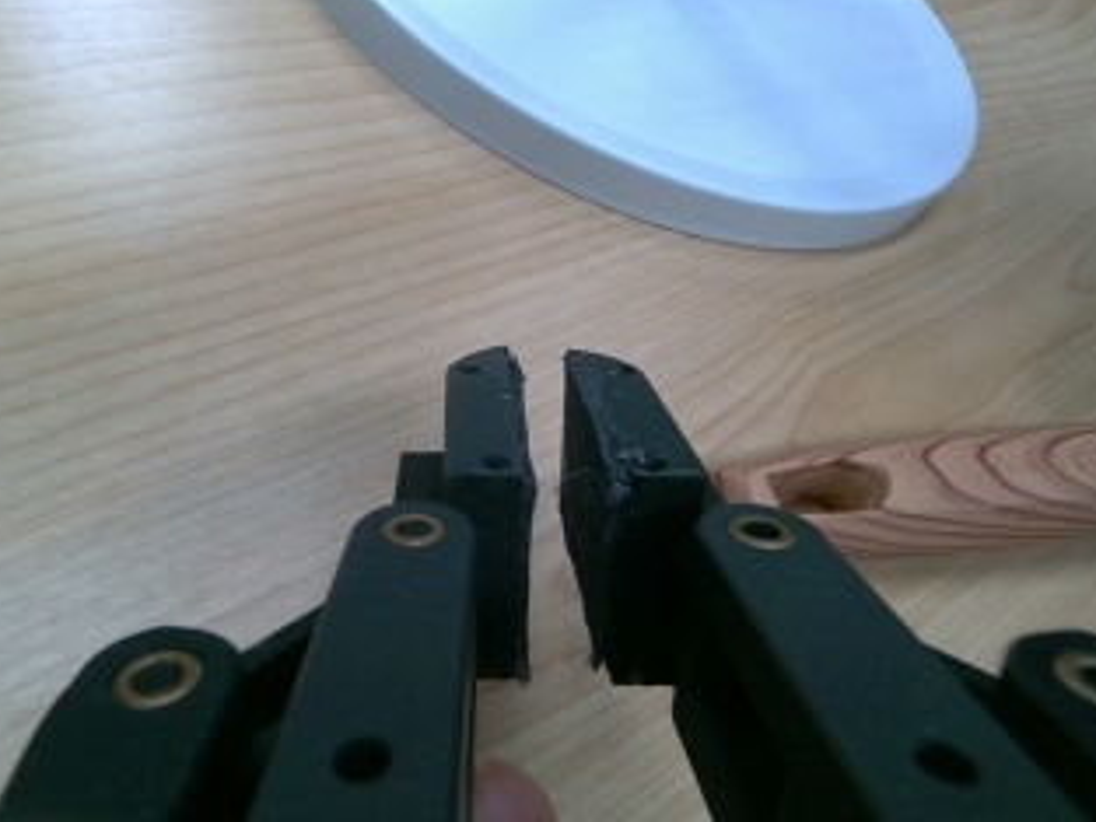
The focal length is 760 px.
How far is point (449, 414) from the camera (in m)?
0.084
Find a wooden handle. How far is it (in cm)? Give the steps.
Position in the image: (1006, 487)
Endpoints: (959, 435), (969, 546)
Size in the image = √((969 - 959)² + (546 - 435)²) = 111 px
Physical size ≈ 2.0 cm
Depth = focal length × physical size / size in the image = 760 × 2.0 / 111 = 13.7 cm
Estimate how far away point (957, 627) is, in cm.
13.3
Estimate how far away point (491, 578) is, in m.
0.076
